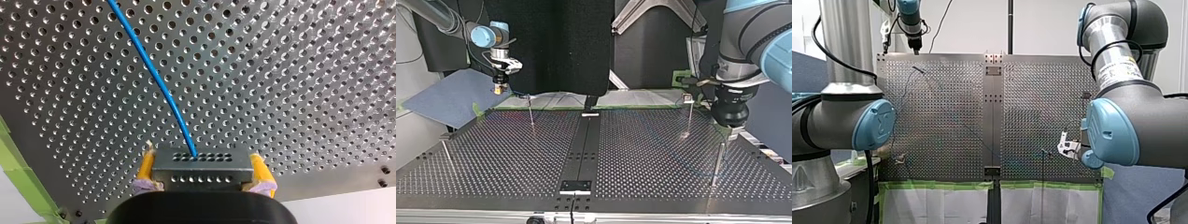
> Camera distance of the spot at pixel 129,15? (Unit: centimeters) Tell me briefly.
30.0 centimetres, roughly.
> The spot at pixel 198,134 vs the spot at pixel 375,215, which is nearer the lens? Tell me briefly.
The spot at pixel 198,134.
> How far back from the lens is the spot at pixel 10,115? (Unit: centimeters) Tell me briefly.
Depth: 36.8 centimetres.
> Give me the range from the camera to the spot at pixel 271,62. (Unit: centimeters) Tell me briefly.
Around 33.1 centimetres.
> Compute the depth of the spot at pixel 79,139 in camera coordinates. (Unit: centimeters) Tell me briefly.
39.2 centimetres or so.
> The spot at pixel 118,94 is how far from the camera? (Unit: centimeters) Tell me briefly.
About 35.3 centimetres.
